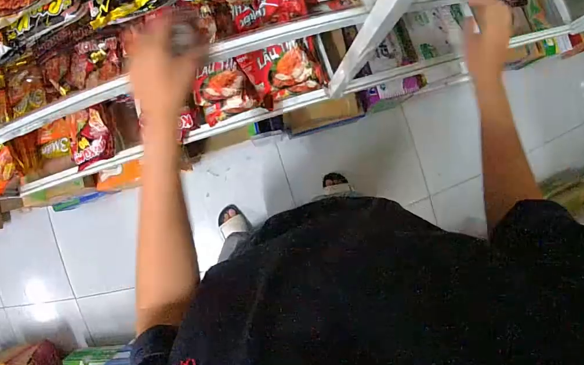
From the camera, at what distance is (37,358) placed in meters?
0.963

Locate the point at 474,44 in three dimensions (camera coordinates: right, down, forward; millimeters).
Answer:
(221, -160, 365)

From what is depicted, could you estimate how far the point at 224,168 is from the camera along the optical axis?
123.2 cm

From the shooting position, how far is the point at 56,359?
1054mm

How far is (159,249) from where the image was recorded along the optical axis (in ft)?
1.128

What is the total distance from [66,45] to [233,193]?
29.81 inches

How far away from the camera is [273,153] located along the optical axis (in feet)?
4.016

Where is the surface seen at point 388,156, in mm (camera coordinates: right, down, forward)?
(367, -95, 1320)

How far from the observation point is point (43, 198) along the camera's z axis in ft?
2.685

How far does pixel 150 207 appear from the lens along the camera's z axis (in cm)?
34.8

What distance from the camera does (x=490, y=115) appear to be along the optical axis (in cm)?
37.7

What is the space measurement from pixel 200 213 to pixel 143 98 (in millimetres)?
942

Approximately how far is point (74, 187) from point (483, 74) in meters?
0.970

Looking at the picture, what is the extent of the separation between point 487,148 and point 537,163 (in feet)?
3.675

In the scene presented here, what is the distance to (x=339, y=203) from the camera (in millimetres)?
406

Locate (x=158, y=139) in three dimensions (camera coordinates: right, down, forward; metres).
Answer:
(-0.138, -0.042, 0.349)
